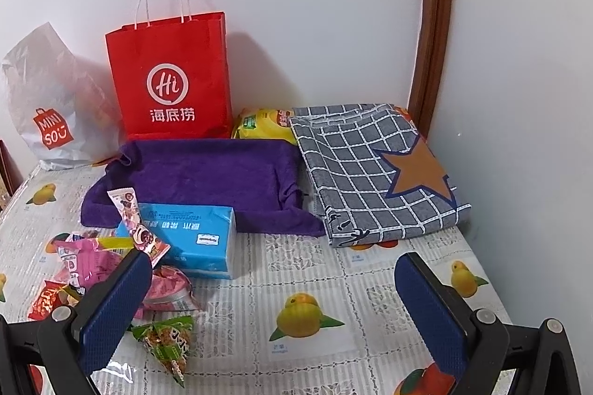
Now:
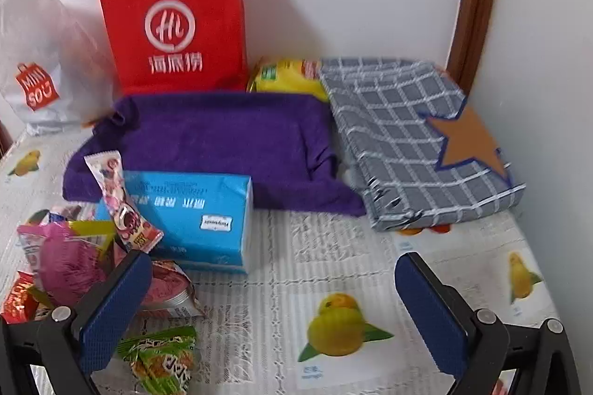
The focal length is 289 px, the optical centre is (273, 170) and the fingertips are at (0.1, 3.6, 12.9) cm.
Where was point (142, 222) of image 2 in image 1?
[154, 238]
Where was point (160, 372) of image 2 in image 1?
[167, 341]
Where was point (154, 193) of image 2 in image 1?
[161, 219]
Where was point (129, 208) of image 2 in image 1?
[145, 228]
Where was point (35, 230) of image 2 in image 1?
[69, 244]
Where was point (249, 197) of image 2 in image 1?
[232, 222]
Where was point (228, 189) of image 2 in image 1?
[216, 216]
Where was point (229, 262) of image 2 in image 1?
[217, 268]
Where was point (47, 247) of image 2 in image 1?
[81, 255]
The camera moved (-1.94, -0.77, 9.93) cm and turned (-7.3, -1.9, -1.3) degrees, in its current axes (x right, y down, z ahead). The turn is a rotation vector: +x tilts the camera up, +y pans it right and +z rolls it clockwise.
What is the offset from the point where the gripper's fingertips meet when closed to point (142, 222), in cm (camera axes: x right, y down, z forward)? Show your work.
In image 1: (154, 238)
Lens distortion: too large to triangulate
Depth by eye ≈ 21.8 cm
Right of the camera ≈ -10.9 cm
Down from the camera ≈ 4.3 cm
From the fingertips = (right, down, depth) − fingertips = (-10.9, 4.3, 21.8) − (0.1, 3.6, 12.9) = (-11.0, 0.7, 8.9) cm
Would the fingertips close on that exact spot? no
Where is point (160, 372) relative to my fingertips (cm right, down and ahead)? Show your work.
In image 1: (167, 341)
Lens distortion: too large to triangulate
Depth by eye ≈ 15.2 cm
Right of the camera ≈ -7.8 cm
Down from the camera ≈ 14.0 cm
From the fingertips = (right, down, depth) − fingertips = (-7.8, 14.0, 15.2) − (0.1, 3.6, 12.9) = (-7.9, 10.4, 2.3) cm
Would the fingertips close on that exact spot? no
